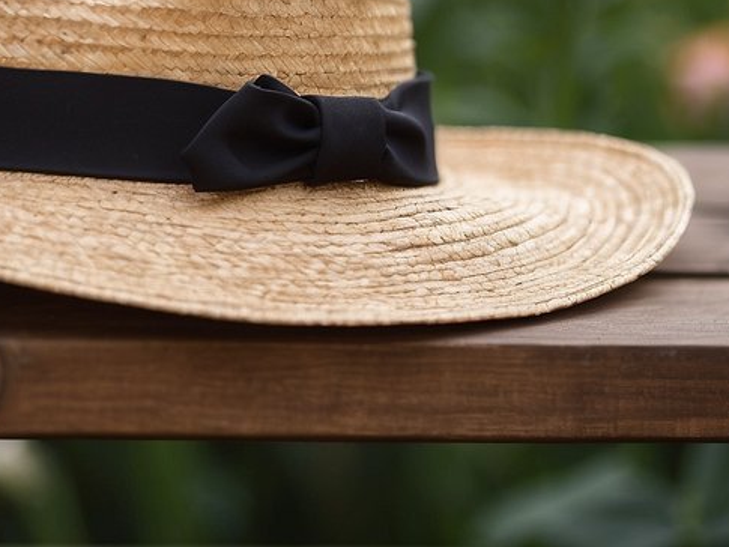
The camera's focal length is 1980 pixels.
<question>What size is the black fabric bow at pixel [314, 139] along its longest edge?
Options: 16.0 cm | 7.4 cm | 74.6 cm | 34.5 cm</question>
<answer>7.4 cm</answer>
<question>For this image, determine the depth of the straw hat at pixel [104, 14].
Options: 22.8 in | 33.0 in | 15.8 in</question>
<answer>22.8 in</answer>
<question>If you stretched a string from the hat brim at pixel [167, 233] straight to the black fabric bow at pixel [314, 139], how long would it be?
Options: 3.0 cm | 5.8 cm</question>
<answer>5.8 cm</answer>
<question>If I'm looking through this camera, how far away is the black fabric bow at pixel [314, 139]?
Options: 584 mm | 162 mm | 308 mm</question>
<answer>584 mm</answer>
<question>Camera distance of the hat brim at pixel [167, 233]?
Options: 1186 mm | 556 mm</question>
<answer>556 mm</answer>
